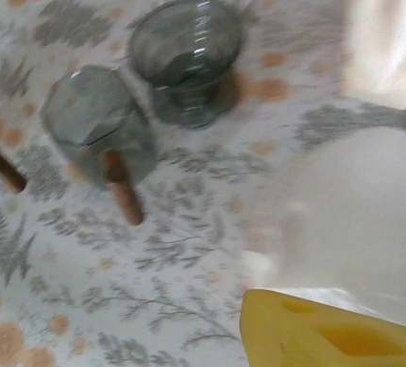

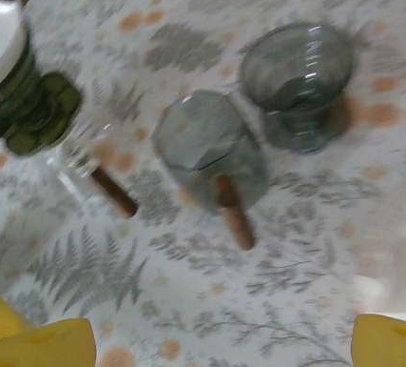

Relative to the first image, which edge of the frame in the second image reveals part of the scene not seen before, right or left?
left

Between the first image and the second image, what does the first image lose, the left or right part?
left

